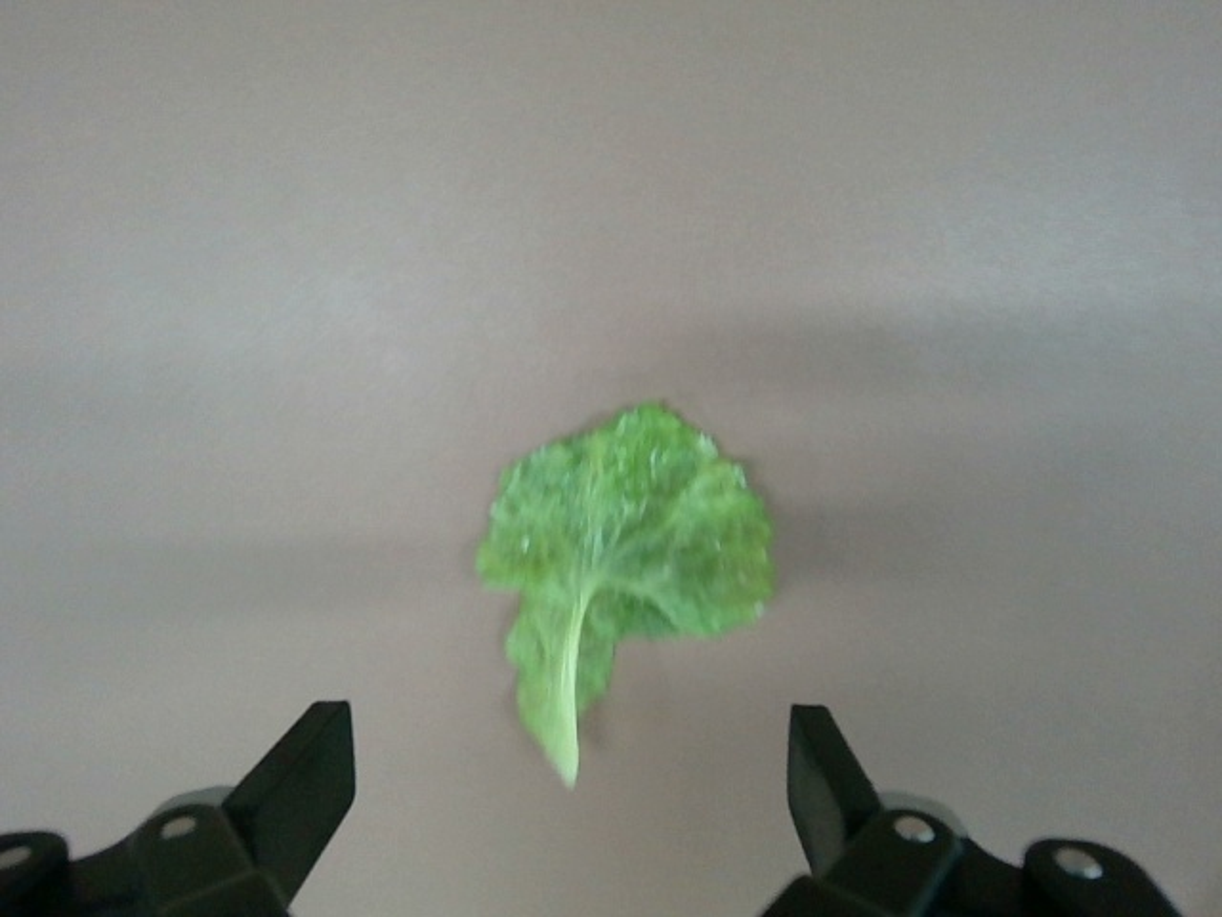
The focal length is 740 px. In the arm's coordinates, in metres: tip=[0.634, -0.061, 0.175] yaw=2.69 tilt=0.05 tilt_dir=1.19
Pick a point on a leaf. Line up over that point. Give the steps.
Leaf: pixel (625, 533)
Spot straight below the gripper: (592, 553)
Offset right in the image ≈ 0.014 m
Offset up in the image ≈ 0.009 m
Image right, in the arm's axes = (cos(yaw), sin(yaw)) = (cos(2.69), sin(2.69)) = (-0.900, 0.436)
Image up, in the arm's axes = (-sin(yaw), cos(yaw)) = (-0.436, -0.900)
Move = offset right · image right + offset up · image up = 0.014 · (-0.900, 0.436) + 0.009 · (-0.436, -0.900) = (-0.017, -0.002) m
New position = tip + move = (0.634, -0.061) + (-0.017, -0.002) = (0.617, -0.063) m
Distance to move = √((-0.017)² + (-0.002)²) = 0.017 m
Lined up before the move (within 0.02 m)? 0.017 < 0.02, so yes
